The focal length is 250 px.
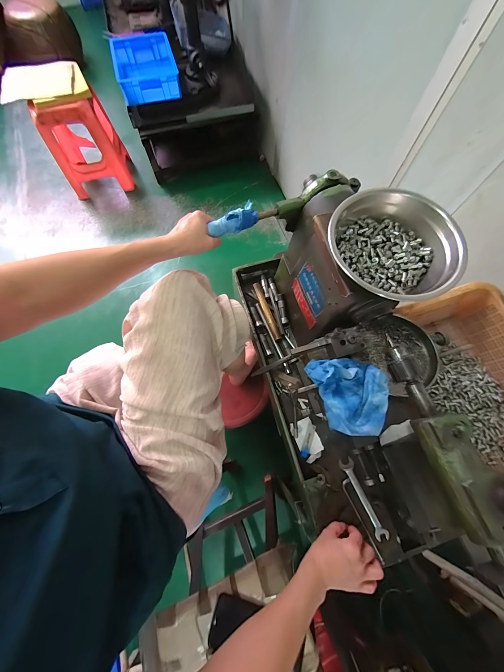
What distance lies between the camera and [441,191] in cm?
67.8

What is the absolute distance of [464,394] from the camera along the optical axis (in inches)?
21.32

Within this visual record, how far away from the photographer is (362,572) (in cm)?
39.1

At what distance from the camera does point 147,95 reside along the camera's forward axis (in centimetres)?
136.4

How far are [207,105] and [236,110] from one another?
0.178 meters

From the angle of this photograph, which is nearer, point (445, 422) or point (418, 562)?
point (445, 422)

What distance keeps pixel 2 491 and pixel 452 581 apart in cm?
115.4

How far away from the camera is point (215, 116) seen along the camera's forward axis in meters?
1.496

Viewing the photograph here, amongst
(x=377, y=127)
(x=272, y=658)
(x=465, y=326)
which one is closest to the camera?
(x=272, y=658)

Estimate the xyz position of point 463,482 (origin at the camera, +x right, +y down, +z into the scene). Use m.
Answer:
(0.264, 0.183, 0.315)

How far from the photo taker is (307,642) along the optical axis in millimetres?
446

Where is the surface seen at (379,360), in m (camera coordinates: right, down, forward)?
(0.226, 0.044, 0.448)

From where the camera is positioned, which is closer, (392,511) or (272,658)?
(272,658)

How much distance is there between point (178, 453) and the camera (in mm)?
363

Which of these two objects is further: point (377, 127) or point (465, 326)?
point (377, 127)

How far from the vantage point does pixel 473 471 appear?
318mm

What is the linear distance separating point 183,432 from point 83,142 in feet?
7.092

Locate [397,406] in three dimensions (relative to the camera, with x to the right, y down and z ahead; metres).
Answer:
(0.267, 0.129, 0.463)

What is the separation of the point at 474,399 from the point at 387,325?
0.922ft

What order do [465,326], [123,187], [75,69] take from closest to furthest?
[465,326] < [75,69] < [123,187]

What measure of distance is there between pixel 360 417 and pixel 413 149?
80.7cm

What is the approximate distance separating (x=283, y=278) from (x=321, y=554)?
1.858ft

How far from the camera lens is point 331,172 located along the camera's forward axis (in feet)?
1.466
